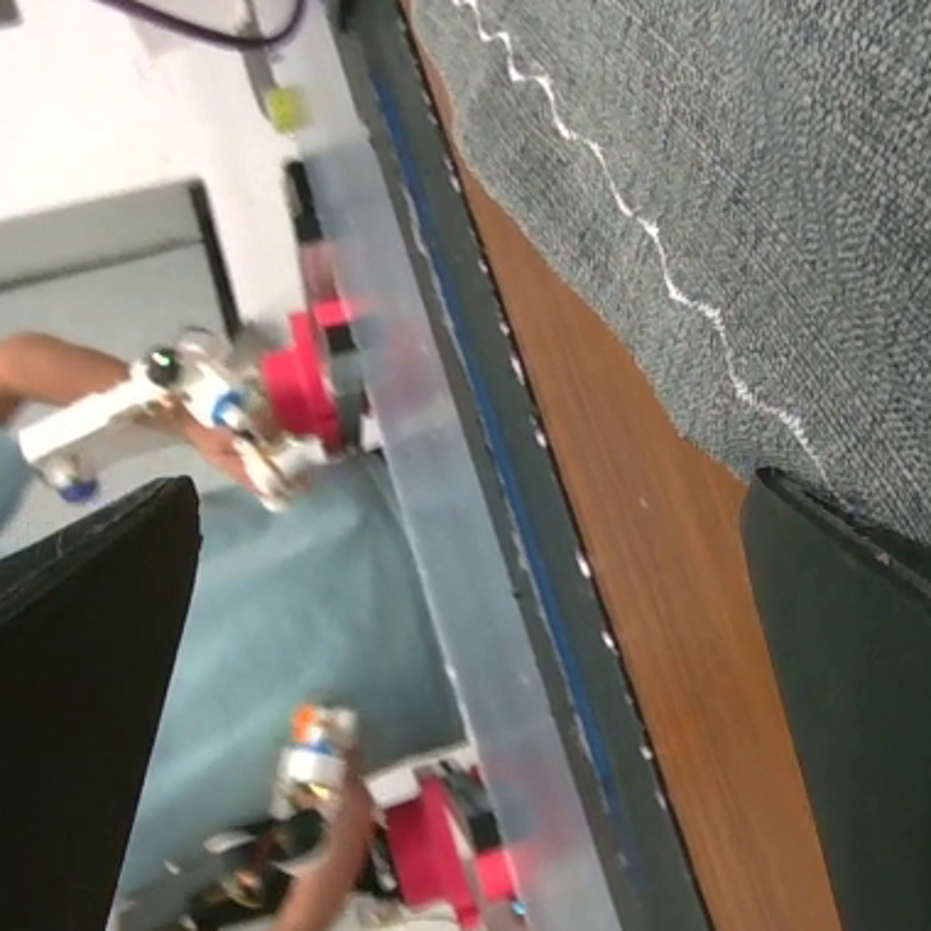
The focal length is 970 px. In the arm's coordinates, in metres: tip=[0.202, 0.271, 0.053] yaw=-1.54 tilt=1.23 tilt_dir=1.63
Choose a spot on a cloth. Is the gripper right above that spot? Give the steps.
Cloth: at (841, 72)
Where the gripper would land: (709, 422)
Gap right in the image ≈ 0.001 m
Gap up in the image ≈ 0.067 m
Image right, in the arm's axes = (cos(yaw), sin(yaw)) = (cos(-1.54), sin(-1.54)) = (0.031, -1.000)
Image up, in the arm's axes = (-sin(yaw), cos(yaw)) = (1.000, 0.031)
Move = gap right × image right + gap up × image up = 0.001 × (0.031, -1.000) + 0.067 × (1.000, 0.031) = (0.067, 0.001) m
New position = tip + move = (0.202, 0.271) + (0.067, 0.001) = (0.269, 0.272) m
Distance to move = √(0.067² + 0.001²) = 0.067 m
Lined up (within 0.02 m)? 0.067 ≥ 0.02, so no
